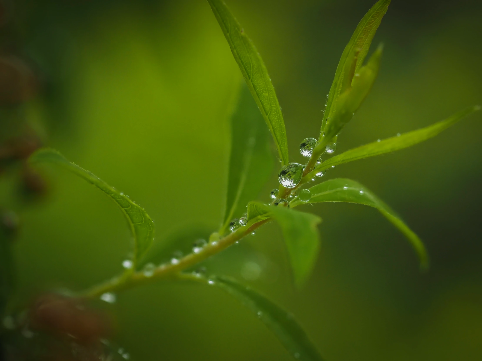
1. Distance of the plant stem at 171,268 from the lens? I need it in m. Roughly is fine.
0.09 m.
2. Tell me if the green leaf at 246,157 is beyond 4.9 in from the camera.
No.
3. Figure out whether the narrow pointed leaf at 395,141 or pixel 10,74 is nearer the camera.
The narrow pointed leaf at 395,141.
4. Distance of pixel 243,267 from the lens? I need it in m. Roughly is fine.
0.12 m.
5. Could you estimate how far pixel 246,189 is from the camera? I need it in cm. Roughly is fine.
9 cm.
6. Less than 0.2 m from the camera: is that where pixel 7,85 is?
Yes.
